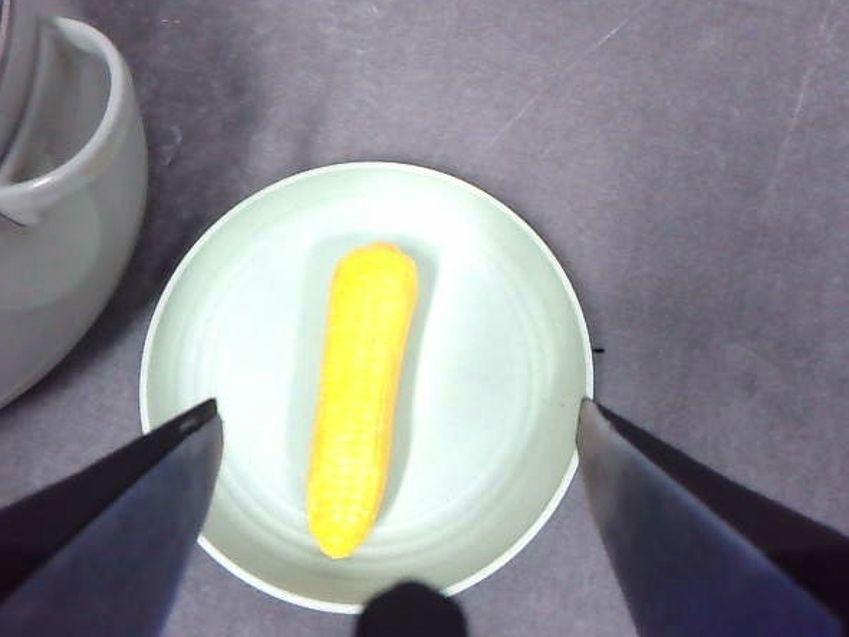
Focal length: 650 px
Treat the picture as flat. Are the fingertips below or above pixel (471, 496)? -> above
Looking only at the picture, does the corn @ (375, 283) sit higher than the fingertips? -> yes
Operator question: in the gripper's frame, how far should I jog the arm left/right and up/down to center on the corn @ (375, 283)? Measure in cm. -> 1.1 cm left; 2.8 cm down
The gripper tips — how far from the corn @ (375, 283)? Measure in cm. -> about 15.3 cm
